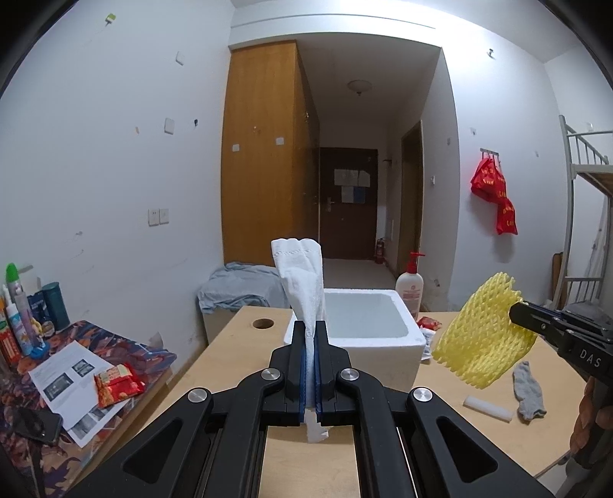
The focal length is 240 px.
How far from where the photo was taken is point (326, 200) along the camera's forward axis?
13.670 feet

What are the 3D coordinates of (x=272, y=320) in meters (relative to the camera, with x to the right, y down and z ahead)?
(-0.101, 0.153, 0.656)

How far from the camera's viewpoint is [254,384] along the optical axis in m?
0.075

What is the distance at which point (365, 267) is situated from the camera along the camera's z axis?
12.565 feet

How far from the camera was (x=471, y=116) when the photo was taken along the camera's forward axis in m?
1.251

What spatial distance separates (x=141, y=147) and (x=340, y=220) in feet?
12.084

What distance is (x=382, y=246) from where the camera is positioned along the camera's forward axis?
4.079 meters

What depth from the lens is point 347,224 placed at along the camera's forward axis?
4231 mm

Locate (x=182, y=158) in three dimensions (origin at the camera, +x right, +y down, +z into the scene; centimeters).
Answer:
(-77.9, -66.9, 120.1)

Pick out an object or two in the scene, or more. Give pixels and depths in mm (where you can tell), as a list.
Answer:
- low side table [57, 463]
- white foam roll [487, 408]: 269 mm
- white foam box [364, 341]: 265 mm
- folded white cloth [303, 279]: 145 mm
- grey sock [528, 390]

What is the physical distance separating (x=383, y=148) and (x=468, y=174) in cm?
278.6

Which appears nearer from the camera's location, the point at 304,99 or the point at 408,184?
the point at 304,99

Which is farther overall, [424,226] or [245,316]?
[424,226]

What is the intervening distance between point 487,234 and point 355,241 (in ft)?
9.411

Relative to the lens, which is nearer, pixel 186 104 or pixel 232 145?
pixel 186 104

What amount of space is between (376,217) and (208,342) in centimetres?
355.5

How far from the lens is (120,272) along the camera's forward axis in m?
0.826

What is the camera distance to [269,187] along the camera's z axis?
1.724 metres
